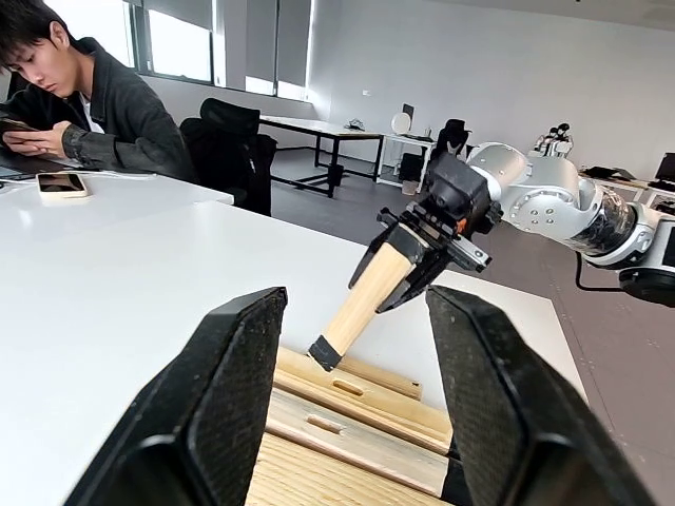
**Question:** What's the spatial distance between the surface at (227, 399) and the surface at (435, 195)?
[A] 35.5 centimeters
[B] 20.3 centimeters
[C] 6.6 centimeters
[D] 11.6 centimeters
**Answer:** B

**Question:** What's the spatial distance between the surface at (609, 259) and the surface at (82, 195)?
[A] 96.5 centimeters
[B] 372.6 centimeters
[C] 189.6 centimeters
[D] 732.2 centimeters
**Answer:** A

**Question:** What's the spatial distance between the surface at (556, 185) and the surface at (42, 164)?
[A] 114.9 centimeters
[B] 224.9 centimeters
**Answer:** A

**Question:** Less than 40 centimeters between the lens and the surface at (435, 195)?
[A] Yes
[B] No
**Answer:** A

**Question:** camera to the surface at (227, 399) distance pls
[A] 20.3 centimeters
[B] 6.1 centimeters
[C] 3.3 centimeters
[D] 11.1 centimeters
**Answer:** B

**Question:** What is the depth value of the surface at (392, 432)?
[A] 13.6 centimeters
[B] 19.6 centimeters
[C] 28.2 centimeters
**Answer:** C

